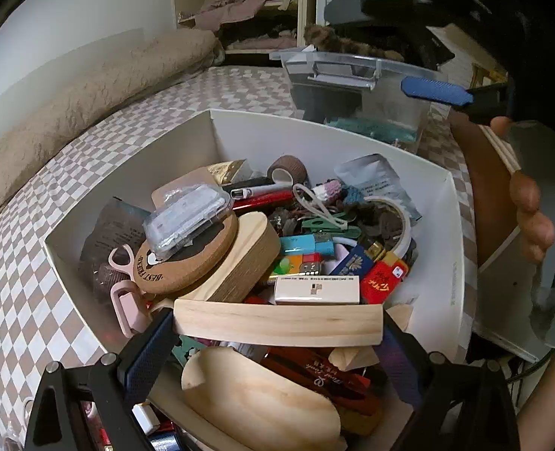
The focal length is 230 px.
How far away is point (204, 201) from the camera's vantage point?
0.578 ft

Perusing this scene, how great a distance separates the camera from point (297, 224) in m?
0.201

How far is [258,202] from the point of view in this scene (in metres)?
0.218

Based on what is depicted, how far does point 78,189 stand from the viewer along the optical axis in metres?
0.356

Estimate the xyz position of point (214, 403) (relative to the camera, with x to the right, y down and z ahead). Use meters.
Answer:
(-0.031, 0.088, 0.088)

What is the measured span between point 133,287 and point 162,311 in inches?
2.55

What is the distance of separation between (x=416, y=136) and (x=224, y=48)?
1.170 metres

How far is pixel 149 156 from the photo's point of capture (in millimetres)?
224

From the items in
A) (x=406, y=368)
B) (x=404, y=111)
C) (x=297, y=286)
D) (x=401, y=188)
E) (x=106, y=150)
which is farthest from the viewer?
(x=106, y=150)

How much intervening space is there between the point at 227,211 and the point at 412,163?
0.585 feet

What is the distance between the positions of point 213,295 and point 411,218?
0.705 ft

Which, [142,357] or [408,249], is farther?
[408,249]

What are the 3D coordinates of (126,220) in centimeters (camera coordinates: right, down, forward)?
(-13.7, -0.7, 17.8)

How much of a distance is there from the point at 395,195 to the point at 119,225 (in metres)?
0.268

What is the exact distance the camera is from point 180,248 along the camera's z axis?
0.514 feet

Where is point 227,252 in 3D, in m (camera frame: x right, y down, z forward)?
(-0.034, 0.018, 0.152)

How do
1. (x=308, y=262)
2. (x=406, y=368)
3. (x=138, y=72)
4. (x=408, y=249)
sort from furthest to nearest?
(x=138, y=72)
(x=408, y=249)
(x=308, y=262)
(x=406, y=368)

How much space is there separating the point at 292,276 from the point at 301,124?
16.8 cm

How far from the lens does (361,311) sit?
0.090 m

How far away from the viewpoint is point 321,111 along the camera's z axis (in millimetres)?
334

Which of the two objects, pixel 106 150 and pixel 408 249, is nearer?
pixel 408 249

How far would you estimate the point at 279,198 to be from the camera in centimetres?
22.0

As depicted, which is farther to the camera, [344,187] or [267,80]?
[267,80]
